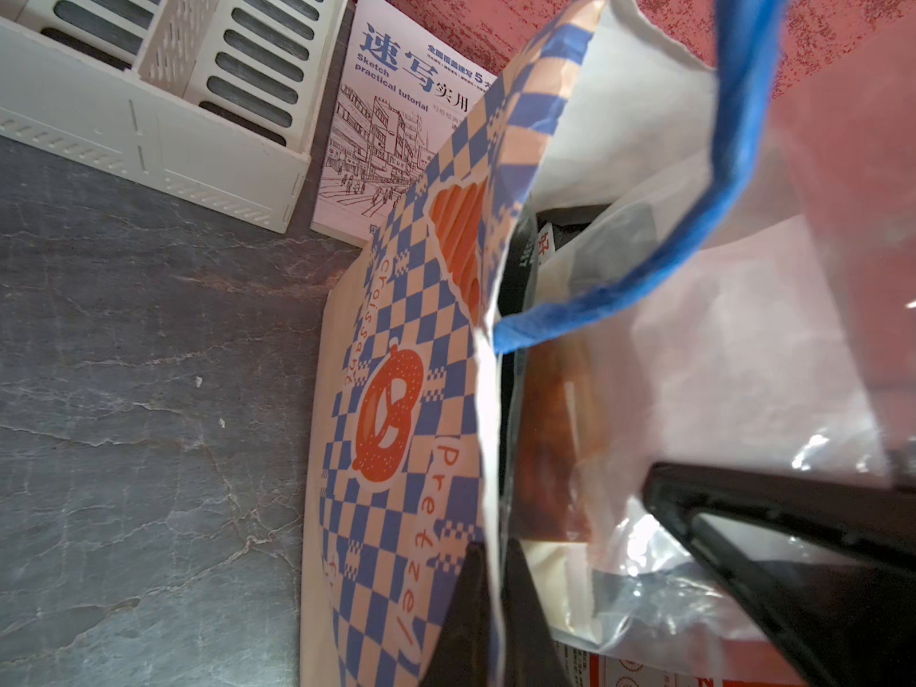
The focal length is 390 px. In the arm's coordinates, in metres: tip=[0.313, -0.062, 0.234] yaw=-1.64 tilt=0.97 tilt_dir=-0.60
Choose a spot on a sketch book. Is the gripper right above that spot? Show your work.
Sketch book: pixel (376, 137)
Spot straight below the gripper: (448, 546)
Offset right in the picture ≈ 0.018 m, ignoring height (the point only appears left of the landing spot because of the viewpoint)
Offset up in the picture ≈ 0.301 m
Picture right, in the arm's axes = (cos(yaw), sin(yaw)) = (cos(-1.64), sin(-1.64)) = (-0.069, -0.998)
Picture up, in the arm's axes = (-sin(yaw), cos(yaw)) = (0.998, -0.069)
Move = offset right × picture right + offset up × picture up = 0.018 × (-0.069, -0.998) + 0.301 × (0.998, -0.069) = (0.299, -0.039) m
Goal = tip + move = (0.313, -0.062) + (0.299, -0.039) = (0.612, -0.101) m
Length of the move = √(0.299² + (-0.039)²) = 0.302 m
Lined up (within 0.02 m)? 0.302 ≥ 0.02, so no
